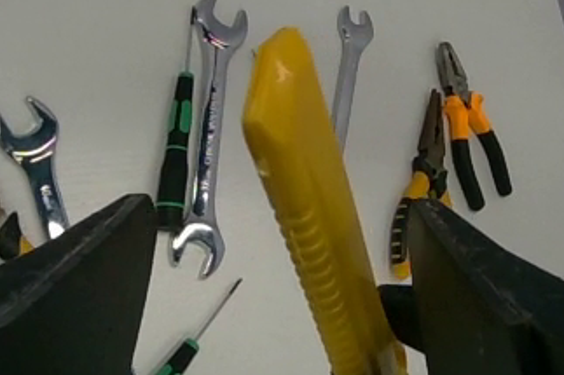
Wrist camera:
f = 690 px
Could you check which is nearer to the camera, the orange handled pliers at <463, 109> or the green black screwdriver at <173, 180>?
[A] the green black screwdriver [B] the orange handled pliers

A

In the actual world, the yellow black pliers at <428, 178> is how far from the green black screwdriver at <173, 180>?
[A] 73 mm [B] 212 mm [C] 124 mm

B

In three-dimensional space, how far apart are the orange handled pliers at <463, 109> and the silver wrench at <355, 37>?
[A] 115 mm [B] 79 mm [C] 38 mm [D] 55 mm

A

